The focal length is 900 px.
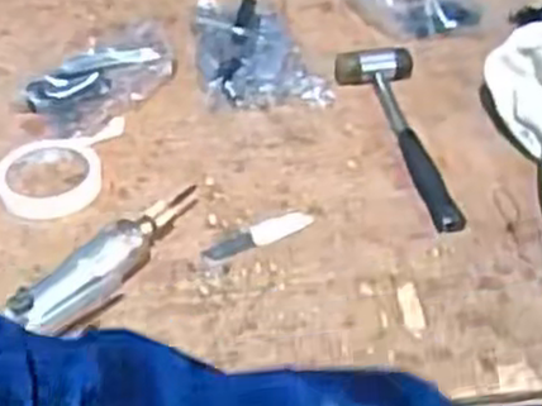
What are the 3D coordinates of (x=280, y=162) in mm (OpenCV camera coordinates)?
(9, -40, 880)

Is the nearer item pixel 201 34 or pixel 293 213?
pixel 293 213

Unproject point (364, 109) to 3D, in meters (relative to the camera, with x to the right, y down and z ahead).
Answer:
(0.099, -0.099, 0.954)

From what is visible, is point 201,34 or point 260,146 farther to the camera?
point 201,34

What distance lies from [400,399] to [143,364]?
8.8cm

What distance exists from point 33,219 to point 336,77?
36.6 cm

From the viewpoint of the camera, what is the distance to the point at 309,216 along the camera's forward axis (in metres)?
0.822

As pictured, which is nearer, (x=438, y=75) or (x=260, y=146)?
(x=260, y=146)

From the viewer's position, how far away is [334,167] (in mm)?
872

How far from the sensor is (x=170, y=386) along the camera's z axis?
302 mm

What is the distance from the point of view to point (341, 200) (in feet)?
2.757

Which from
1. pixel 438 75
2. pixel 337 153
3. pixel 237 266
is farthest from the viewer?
pixel 438 75

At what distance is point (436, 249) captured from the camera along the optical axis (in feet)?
2.585

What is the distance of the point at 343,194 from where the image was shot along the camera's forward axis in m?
0.846

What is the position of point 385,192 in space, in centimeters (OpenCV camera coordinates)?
(10.8, -0.9, 84.6)

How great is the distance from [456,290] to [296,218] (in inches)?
6.24

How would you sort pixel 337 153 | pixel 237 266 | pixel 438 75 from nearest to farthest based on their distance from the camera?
pixel 237 266, pixel 337 153, pixel 438 75

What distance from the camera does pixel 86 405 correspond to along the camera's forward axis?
0.305m

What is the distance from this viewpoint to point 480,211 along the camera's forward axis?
2.695 feet

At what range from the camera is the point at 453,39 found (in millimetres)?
1039

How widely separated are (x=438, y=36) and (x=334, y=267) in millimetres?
389

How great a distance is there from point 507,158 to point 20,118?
0.493m

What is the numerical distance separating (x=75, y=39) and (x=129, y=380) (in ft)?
2.584
